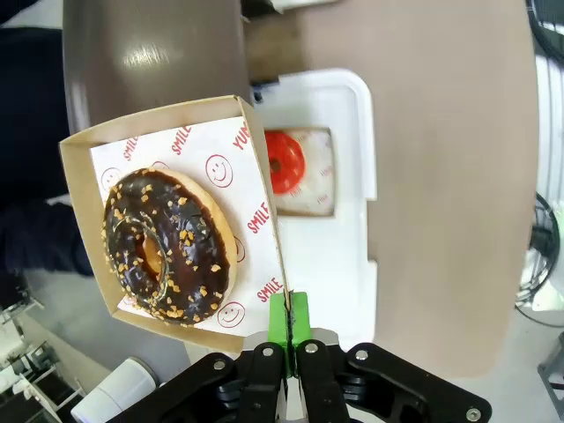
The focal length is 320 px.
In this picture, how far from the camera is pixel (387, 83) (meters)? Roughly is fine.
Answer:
0.40 m
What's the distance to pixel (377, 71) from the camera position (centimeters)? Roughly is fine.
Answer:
40 cm
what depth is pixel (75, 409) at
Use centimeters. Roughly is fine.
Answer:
196 cm
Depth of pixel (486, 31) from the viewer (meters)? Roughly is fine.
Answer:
0.32 m
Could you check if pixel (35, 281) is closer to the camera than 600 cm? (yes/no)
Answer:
yes
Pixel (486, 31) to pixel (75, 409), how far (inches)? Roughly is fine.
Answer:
128 in
